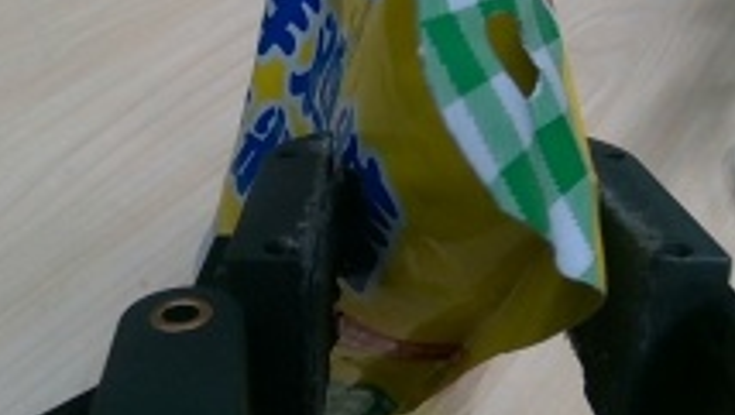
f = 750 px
farther one between the spot at column 726, row 101 and the spot at column 379, row 303: the spot at column 726, row 101
depth reading for the bag located at column 424, row 80: 7.4 cm
depth to the spot at column 176, row 258: 26.6 cm
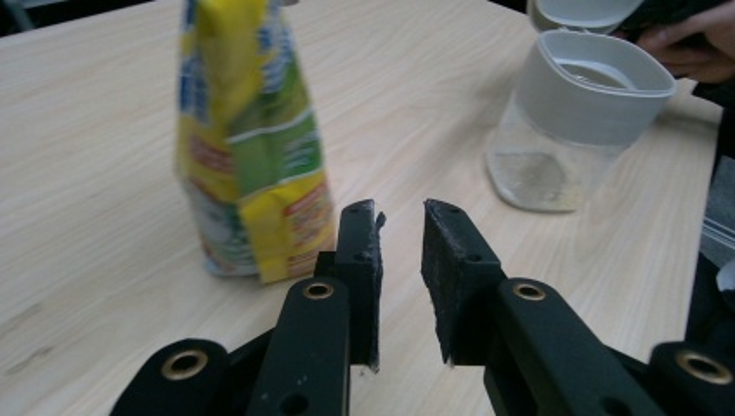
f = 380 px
farther one between the pouch located at column 247, row 148 and the spot at column 604, row 236: the spot at column 604, row 236
depth reading for the spot at column 501, row 321: 6.8 cm
depth to the spot at column 546, row 212: 28.3 cm
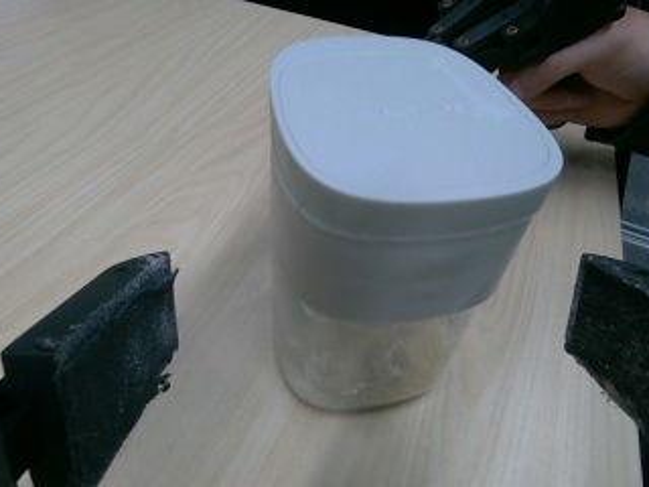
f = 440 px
farther one between the spot at column 477, row 53 and the spot at column 392, row 175: the spot at column 477, row 53
depth reading for the spot at column 506, row 410: 18.4 cm
depth to the jug located at column 400, row 203: 9.7 cm
